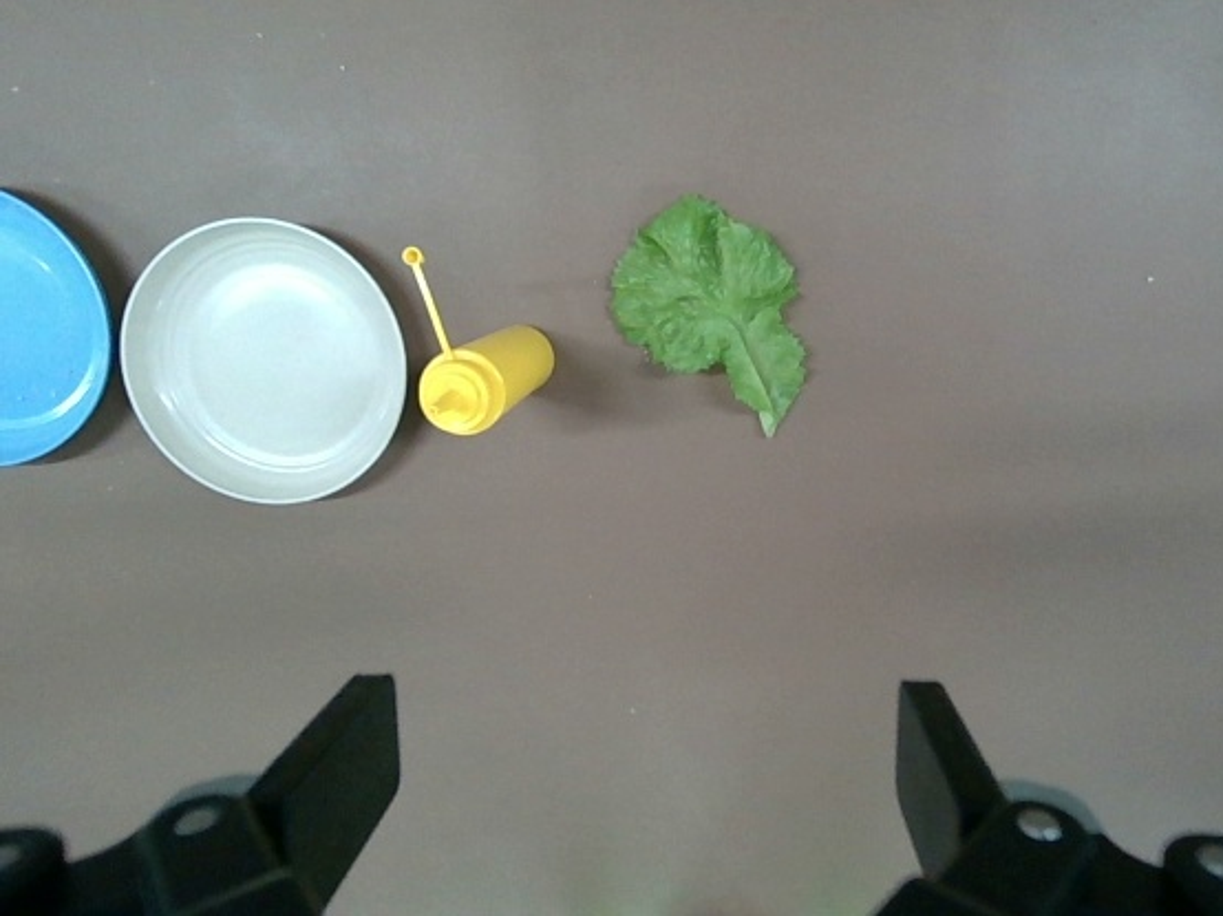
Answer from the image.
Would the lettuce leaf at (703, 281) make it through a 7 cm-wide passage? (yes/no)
No.
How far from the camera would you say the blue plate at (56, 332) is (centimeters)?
Roughly 58.6 cm.
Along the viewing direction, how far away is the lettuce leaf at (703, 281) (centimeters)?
Roughly 57.3 cm.
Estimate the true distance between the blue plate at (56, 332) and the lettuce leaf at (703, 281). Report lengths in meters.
Roughly 0.450 m.
